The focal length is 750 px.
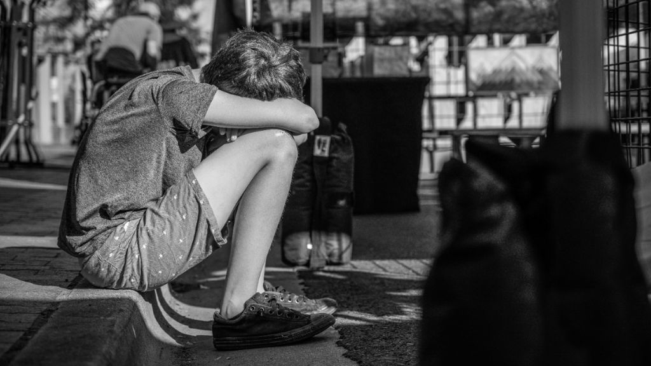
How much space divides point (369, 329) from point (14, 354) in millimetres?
1378

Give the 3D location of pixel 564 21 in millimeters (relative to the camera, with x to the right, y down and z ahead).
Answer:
(413, -279, 1290)

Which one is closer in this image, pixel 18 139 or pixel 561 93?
pixel 561 93

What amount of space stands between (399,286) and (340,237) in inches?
24.4

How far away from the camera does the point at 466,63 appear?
27.8ft

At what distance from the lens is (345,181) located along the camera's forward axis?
4.13 meters

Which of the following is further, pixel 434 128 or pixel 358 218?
pixel 434 128

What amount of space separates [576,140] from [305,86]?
4.06 meters

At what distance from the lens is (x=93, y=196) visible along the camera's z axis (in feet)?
8.06

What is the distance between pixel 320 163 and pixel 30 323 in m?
2.20

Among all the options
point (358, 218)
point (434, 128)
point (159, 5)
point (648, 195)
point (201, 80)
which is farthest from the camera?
point (159, 5)

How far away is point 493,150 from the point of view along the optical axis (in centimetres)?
132

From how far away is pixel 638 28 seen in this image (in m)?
2.93

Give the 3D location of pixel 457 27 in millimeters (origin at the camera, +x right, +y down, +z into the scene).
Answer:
(1072, -1268, 6062)

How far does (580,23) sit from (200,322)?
2.21 metres

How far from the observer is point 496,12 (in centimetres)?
605

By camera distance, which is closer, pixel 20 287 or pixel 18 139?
pixel 20 287

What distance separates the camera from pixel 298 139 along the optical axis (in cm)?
281

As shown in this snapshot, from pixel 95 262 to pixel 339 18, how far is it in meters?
3.83

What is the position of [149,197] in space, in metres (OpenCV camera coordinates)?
(-0.60, 0.05, 2.53)

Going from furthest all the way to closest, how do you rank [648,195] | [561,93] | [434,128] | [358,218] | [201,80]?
[434,128]
[358,218]
[201,80]
[648,195]
[561,93]

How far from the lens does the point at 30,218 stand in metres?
4.64

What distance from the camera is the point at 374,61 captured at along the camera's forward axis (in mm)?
6016
